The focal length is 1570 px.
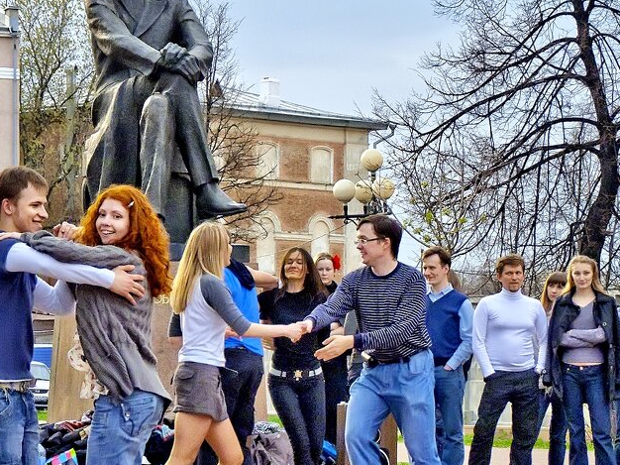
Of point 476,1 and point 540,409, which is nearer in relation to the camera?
point 540,409

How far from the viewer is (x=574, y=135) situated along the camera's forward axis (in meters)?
25.3

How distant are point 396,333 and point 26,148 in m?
52.3

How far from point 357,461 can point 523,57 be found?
1642cm

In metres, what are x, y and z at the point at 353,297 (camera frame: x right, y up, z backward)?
(0.27, -0.41, -9.74)

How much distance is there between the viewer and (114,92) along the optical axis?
13.2 metres

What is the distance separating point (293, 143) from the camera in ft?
239

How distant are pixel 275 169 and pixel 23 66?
15244 mm

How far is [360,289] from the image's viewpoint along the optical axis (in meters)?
9.75

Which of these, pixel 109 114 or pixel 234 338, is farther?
pixel 109 114

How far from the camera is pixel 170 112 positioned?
1303 centimetres

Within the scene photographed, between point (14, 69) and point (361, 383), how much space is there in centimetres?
5273

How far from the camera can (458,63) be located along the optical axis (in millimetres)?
25467

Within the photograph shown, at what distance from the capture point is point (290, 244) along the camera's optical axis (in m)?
71.9

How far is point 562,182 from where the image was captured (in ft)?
82.9

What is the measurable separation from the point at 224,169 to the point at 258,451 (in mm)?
37302

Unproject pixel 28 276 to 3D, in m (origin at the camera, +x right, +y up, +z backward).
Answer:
(-1.23, -0.19, -6.80)

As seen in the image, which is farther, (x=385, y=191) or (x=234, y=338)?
(x=385, y=191)

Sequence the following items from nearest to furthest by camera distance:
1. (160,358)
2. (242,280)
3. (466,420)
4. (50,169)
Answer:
(242,280)
(160,358)
(466,420)
(50,169)

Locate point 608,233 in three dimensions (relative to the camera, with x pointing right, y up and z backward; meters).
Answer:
(4.72, -0.02, -24.92)

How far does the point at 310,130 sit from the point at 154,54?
60451 millimetres

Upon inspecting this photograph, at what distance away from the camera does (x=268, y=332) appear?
26.0 ft

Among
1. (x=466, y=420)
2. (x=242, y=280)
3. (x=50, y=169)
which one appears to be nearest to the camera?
(x=242, y=280)
